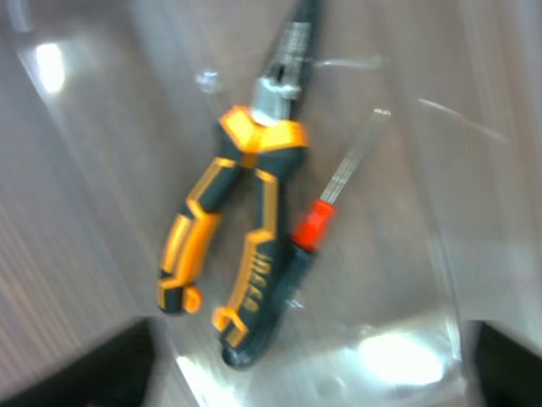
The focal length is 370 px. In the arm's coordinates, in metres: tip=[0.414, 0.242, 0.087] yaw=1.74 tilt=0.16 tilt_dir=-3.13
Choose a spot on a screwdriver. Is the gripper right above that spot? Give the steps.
Screwdriver: at (312, 230)
Spot straight below the gripper: (311, 223)
Error right in the image ≈ 0.000 m
Error up in the image ≈ -0.004 m
Image right, in the arm's axes = (cos(yaw), sin(yaw)) = (cos(1.74), sin(1.74)) = (-0.168, 0.986)
Image up, in the arm's axes = (-sin(yaw), cos(yaw)) = (-0.986, -0.168)
Move = error right × image right + error up × image up = 0.000 × (-0.168, 0.986) + (-0.004) × (-0.986, -0.168) = (0.004, 0.001) m
Goal = tip + move = (0.414, 0.242) + (0.004, 0.001) = (0.418, 0.243) m
Length of the move = √(0.004² + 0.001²) = 0.004 m
Lined up (within 0.02 m)? 0.004 < 0.02, so yes
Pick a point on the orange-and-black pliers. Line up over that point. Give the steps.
Orange-and-black pliers: at (262, 137)
Spot straight below the gripper: (311, 223)
Error right in the image ≈ -0.021 m
Error up in the image ≈ 0.043 m
Image right, in the arm's axes = (cos(yaw), sin(yaw)) = (cos(1.74), sin(1.74)) = (-0.168, 0.986)
Image up, in the arm's axes = (-sin(yaw), cos(yaw)) = (-0.986, -0.168)
Move = error right × image right + error up × image up = -0.021 × (-0.168, 0.986) + 0.043 × (-0.986, -0.168) = (-0.039, -0.028) m
Goal = tip + move = (0.414, 0.242) + (-0.039, -0.028) = (0.375, 0.214) m
Length of the move = √((-0.039)² + (-0.028)²) = 0.048 m
Lined up already (within 0.02 m)? 0.048 ≥ 0.02, so no
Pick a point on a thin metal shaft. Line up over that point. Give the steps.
Thin metal shaft: at (361, 146)
Spot straight below the gripper: (311, 223)
Error right in the image ≈ 0.025 m
Error up in the image ≈ 0.037 m
Image right, in the arm's axes = (cos(yaw), sin(yaw)) = (cos(1.74), sin(1.74)) = (-0.168, 0.986)
Image up, in the arm's axes = (-sin(yaw), cos(yaw)) = (-0.986, -0.168)
Move = error right × image right + error up × image up = 0.025 × (-0.168, 0.986) + 0.037 × (-0.986, -0.168) = (-0.041, 0.018) m
Goal = tip + move = (0.414, 0.242) + (-0.041, 0.018) = (0.373, 0.260) m
Length of the move = √((-0.041)² + 0.018²) = 0.045 m
Lined up already (within 0.02 m)? 0.045 ≥ 0.02, so no
